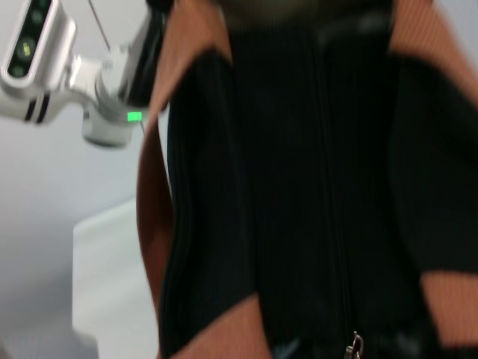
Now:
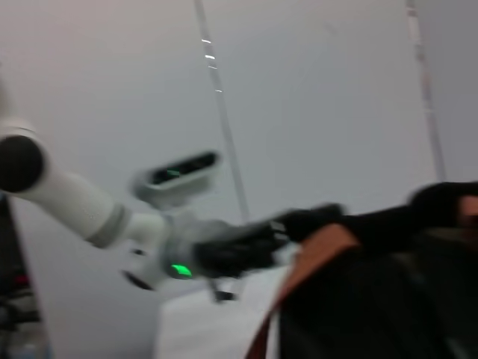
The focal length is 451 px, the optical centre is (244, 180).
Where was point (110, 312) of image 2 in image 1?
[20, 241]
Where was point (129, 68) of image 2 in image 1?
out of view
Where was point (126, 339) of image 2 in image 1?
[43, 264]
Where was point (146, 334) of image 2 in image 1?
[63, 257]
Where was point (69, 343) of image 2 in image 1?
out of view
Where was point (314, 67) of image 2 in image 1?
out of view
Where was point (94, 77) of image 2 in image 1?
out of view
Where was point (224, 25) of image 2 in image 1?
out of view
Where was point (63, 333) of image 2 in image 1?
out of view
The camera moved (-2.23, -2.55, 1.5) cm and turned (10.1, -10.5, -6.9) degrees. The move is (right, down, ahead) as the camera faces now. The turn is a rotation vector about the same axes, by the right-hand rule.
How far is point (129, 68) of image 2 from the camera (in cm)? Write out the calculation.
Match in image 1: out of view, so can't triangulate
Depth by eye: about 84.9 cm
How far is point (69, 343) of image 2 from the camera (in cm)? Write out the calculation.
Match in image 1: out of view, so can't triangulate
Depth by eye: about 86.3 cm
